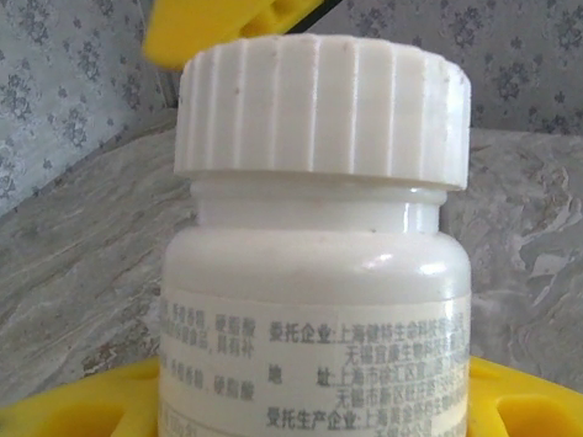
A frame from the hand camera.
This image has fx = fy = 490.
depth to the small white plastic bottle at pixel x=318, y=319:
5.0 centimetres
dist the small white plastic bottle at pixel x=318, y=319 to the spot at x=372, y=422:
1.2 centimetres
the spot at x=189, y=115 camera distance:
6.0 centimetres
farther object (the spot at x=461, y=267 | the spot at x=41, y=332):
the spot at x=41, y=332
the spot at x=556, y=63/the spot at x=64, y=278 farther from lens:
the spot at x=556, y=63
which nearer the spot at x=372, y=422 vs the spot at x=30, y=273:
the spot at x=372, y=422
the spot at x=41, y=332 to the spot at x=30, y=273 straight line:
8.0 centimetres
